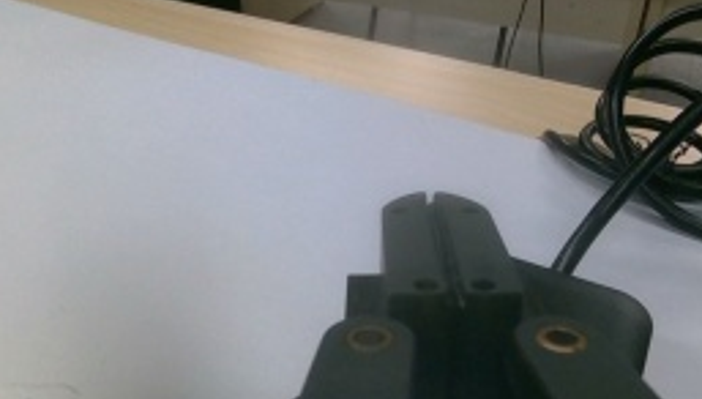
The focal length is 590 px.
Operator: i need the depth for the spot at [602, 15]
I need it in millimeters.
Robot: Roughly 1288 millimeters from the viewpoint.
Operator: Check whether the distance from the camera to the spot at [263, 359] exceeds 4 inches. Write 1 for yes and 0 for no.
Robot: 1
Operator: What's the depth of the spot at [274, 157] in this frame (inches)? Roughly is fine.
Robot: About 12 inches from the camera.
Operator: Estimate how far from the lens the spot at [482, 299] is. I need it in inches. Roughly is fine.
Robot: That's 3 inches.
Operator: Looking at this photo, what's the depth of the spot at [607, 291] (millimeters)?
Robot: I'd estimate 144 millimeters.
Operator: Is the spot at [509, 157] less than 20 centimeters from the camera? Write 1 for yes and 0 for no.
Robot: 0
